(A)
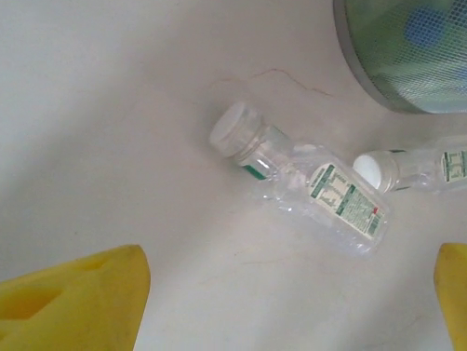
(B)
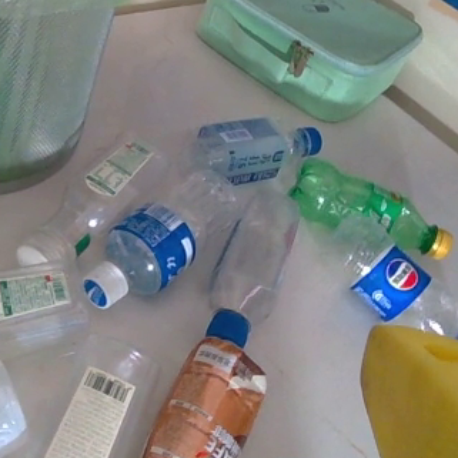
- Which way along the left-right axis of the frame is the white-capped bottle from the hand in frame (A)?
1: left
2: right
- 2
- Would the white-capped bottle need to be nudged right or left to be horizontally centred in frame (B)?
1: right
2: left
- 1
